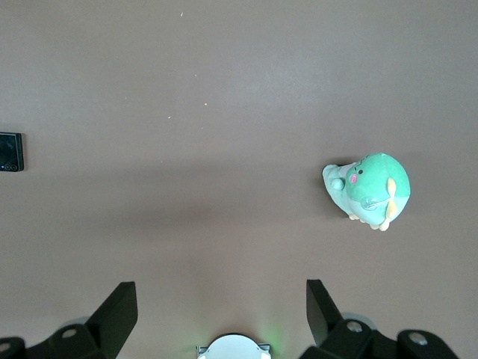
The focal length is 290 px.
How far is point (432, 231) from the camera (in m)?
0.67
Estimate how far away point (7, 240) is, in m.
0.67
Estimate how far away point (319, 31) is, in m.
0.58
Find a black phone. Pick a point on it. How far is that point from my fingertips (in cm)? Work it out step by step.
Where the fingertips would meet: at (221, 286), depth ≈ 16.4 cm
Black phone: at (10, 141), depth ≈ 61.1 cm
Ahead = object depth - fingertip depth = 61.1 - 16.4 = 44.7 cm
Right of the fingertips ≈ -48.0 cm
Down from the fingertips ≈ -14.3 cm
Straight-line distance = √(ahead² + right² + down²) = √(44.7² + (-48.0)² + (-14.3)²) = 67.1 cm
